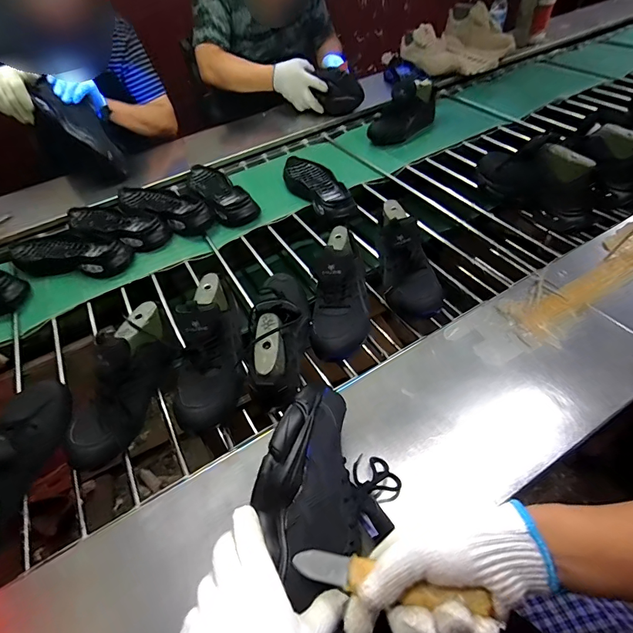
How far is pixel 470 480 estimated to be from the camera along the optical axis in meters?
0.470

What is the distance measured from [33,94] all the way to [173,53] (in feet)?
4.739

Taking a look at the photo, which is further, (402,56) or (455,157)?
(402,56)

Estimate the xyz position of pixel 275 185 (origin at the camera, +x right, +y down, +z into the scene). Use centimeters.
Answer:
(-11.0, -34.7, 104.7)

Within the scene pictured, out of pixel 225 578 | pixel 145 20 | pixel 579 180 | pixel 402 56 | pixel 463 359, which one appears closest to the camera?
pixel 225 578

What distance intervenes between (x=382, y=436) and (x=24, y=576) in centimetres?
45.3

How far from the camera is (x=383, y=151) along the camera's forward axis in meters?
1.112

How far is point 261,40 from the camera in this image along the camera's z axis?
4.421ft

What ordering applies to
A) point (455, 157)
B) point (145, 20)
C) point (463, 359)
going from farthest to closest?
point (145, 20) → point (455, 157) → point (463, 359)

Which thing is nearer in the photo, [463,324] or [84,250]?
[463,324]

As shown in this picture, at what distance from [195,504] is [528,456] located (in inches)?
15.90

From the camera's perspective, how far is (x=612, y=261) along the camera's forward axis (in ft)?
2.226

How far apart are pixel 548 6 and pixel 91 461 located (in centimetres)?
181.6

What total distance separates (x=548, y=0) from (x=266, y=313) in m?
1.544

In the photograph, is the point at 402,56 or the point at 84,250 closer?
the point at 84,250

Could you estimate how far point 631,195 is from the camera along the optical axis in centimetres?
80.7

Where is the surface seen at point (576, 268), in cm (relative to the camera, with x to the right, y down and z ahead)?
(44.9, -8.4, 68.0)

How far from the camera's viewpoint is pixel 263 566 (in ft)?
1.101

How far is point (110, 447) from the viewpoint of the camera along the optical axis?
532 mm

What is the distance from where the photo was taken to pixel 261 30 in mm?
1327

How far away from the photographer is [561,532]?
0.309 metres

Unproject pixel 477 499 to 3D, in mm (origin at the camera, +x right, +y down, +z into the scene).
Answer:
(186, 211, 455)

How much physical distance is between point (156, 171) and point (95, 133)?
0.892ft
